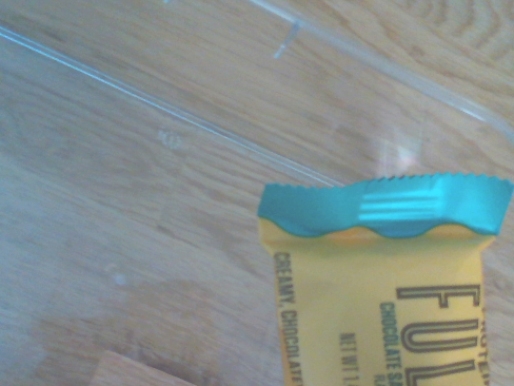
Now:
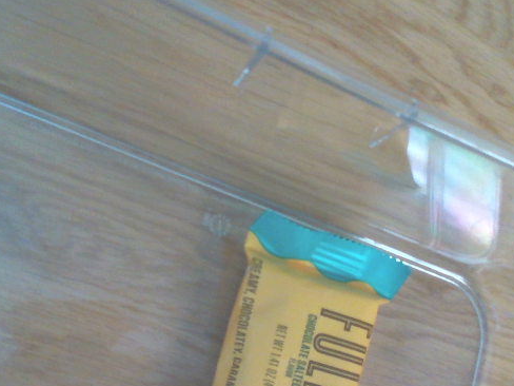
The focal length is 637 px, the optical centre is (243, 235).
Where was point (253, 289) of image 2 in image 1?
moved
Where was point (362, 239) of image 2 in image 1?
[294, 163]
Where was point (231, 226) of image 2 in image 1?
[181, 142]
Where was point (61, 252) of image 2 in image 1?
[41, 151]
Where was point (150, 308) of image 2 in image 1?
[111, 201]
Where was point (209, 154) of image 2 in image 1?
[165, 84]
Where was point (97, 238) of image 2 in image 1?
[70, 143]
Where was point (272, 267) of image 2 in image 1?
moved
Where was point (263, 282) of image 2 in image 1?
moved
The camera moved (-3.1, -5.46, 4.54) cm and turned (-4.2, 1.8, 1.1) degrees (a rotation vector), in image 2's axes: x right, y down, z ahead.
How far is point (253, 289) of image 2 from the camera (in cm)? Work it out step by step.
In image 1: it moved, so can't triangulate
Estimated depth ≈ 20.0 cm
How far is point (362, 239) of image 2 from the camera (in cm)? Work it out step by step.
In image 1: (294, 163)
Lens distortion: small
With the camera's turn undone = (294, 163) rotated by (4.2, -1.8, -1.1) degrees = (272, 115)
Disparity in y = 115 - 239 = -124 px
Pixels from centre = 115 - 235 = -120 px
Depth = (focal length * move down - pixels from centre * move ahead) / disparity = (637 * (-5.46) - (-120) * 4.54) / (-124) = (-3478.02 - (-544.8)) / (-124) = -2933.22 / (-124) = 23.7 cm
